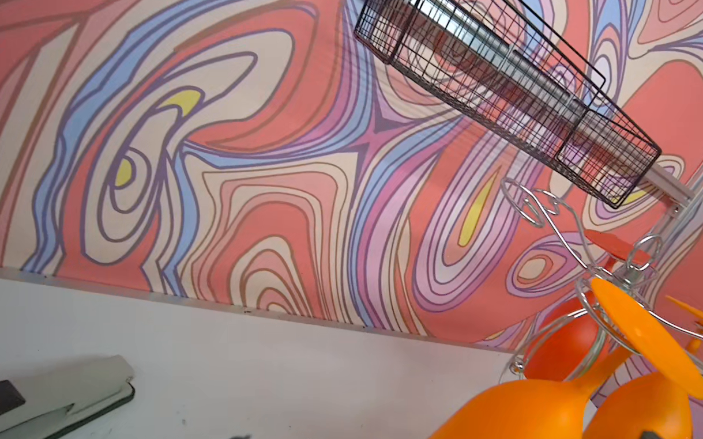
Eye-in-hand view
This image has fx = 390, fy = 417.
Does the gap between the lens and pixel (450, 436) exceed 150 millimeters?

Yes.

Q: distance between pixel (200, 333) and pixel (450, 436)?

Approximately 378 millimeters.

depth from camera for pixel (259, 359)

Approximately 524 millimeters.

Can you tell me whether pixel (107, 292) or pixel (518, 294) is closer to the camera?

Pixel (107, 292).

